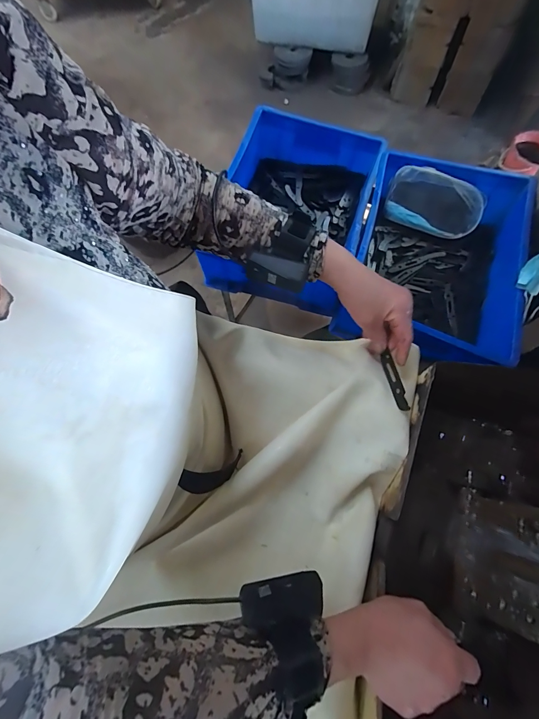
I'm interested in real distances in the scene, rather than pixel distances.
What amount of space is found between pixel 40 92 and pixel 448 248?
2.448 ft

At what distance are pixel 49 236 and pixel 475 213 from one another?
2.535 ft

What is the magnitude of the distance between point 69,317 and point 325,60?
7.465 feet

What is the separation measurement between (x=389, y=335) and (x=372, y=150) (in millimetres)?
540

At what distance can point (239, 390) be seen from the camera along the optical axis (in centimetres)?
41.9

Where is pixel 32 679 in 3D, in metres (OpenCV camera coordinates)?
(-0.132, 0.179, 0.180)

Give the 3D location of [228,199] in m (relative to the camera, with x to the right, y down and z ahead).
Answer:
(-0.046, -0.176, 0.355)

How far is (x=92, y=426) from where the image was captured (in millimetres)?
192

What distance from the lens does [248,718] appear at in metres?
0.233

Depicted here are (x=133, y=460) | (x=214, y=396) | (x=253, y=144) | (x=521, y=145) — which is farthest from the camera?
(x=521, y=145)

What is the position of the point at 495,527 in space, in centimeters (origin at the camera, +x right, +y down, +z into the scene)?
(31.8, 23.6, 45.3)

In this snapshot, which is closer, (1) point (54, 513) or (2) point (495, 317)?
(1) point (54, 513)

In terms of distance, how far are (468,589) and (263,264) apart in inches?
20.89

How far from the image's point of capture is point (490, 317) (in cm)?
60.0

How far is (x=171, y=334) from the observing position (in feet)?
0.794

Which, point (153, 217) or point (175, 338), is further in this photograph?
point (153, 217)

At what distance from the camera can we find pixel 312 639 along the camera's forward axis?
27.6cm

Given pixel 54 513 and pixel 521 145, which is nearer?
pixel 54 513

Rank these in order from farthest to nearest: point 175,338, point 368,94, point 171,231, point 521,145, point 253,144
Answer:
point 368,94
point 521,145
point 253,144
point 171,231
point 175,338

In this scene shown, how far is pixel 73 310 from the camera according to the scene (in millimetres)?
184

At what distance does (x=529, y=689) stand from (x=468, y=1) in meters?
2.297

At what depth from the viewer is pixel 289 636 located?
27.0cm

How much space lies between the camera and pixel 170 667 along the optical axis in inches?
9.19
